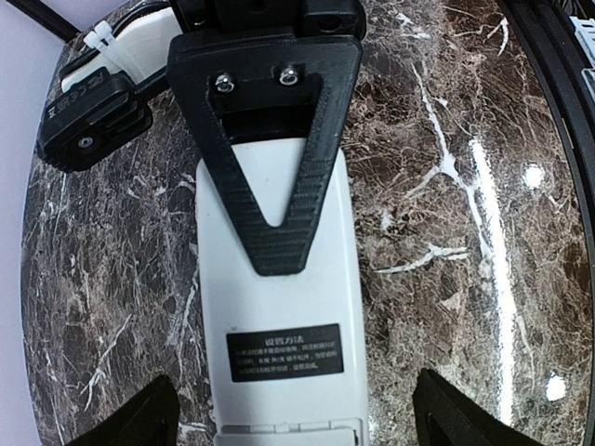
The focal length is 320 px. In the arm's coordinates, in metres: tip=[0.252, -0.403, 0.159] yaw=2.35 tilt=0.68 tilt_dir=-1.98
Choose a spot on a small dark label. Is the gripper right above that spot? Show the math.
Small dark label: pixel (298, 352)
Spot straight below the gripper: (297, 393)
Error right in the picture ≈ 0.001 m
Error up in the picture ≈ 0.014 m
Picture right, in the arm's axes = (cos(yaw), sin(yaw)) = (cos(2.35), sin(2.35)) = (-0.703, 0.711)
Picture up, in the arm's axes = (-sin(yaw), cos(yaw)) = (-0.711, -0.703)
Move = error right × picture right + error up × picture up = 0.001 × (-0.703, 0.711) + 0.014 × (-0.711, -0.703) = (-0.011, -0.009) m
New position = tip + move = (0.252, -0.403) + (-0.011, -0.009) = (0.241, -0.412) m
Length of the move = √((-0.011)² + (-0.009)²) = 0.014 m
Lined up (within 0.02 m)? 0.014 < 0.02, so yes
